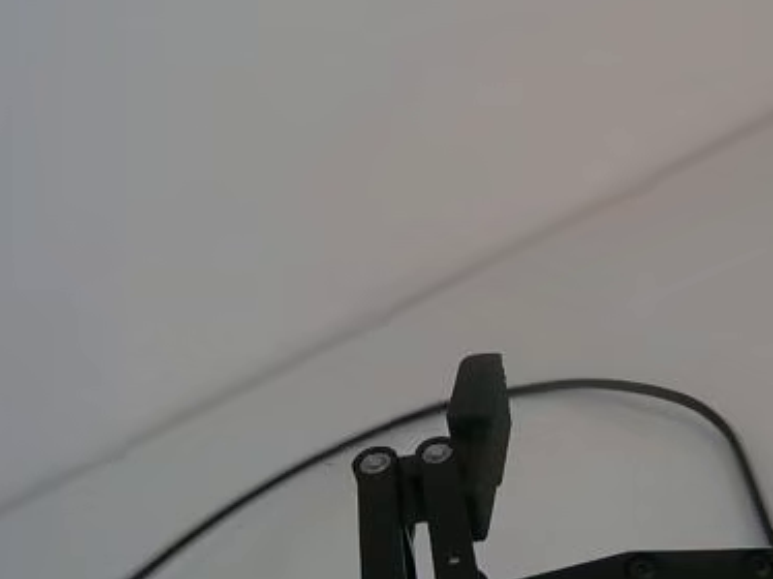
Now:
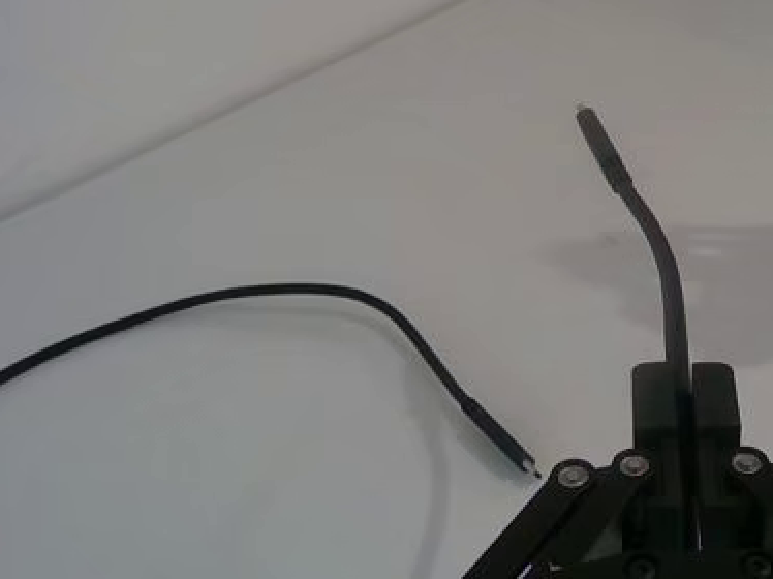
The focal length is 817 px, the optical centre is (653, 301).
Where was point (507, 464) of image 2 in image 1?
out of view
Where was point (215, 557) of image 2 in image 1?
out of view
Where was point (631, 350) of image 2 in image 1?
out of view
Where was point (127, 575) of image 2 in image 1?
out of view
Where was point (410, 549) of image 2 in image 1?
out of view
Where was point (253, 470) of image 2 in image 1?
hidden
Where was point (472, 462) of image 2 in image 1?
out of view
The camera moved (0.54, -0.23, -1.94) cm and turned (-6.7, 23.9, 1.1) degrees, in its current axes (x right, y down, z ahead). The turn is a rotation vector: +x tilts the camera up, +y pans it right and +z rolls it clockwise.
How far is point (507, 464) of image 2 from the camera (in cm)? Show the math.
Same point in image 1: out of view, so can't triangulate
Depth by eye ≈ 31.6 cm
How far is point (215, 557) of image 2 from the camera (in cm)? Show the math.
Same point in image 1: out of view, so can't triangulate
Depth by eye ≈ 28.3 cm
